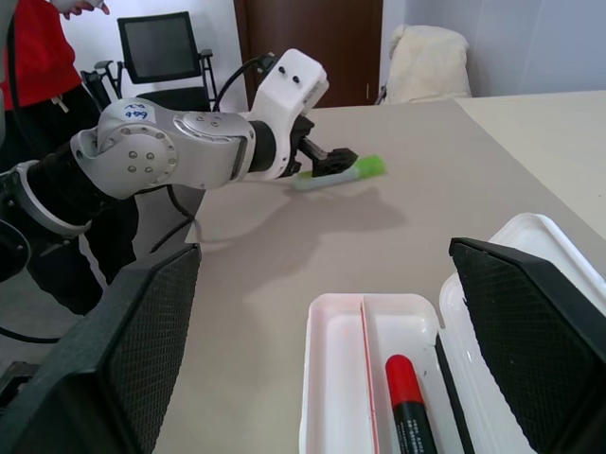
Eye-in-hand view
When you look at this picture and think about how far things are from the camera, which would you say is nearer, pixel (264, 125) or pixel (448, 46)?
1. pixel (448, 46)
2. pixel (264, 125)
2
Judge whether pixel (235, 300) lies more than 49 cm away from the camera.
1. Yes
2. No
2
Tell me how much more distant pixel (339, 406) is than pixel (191, 275).
1. 12.0 cm
2. 5.9 cm
1
Estimate the distance between the camera and pixel (121, 147).
1. 12.1 cm
2. 25.0 cm
3. 5.9 cm
2
What is the depth value of pixel (221, 115)?
1. 127.3 cm
2. 14.5 cm
3. 29.9 cm
4. 61.7 cm
3
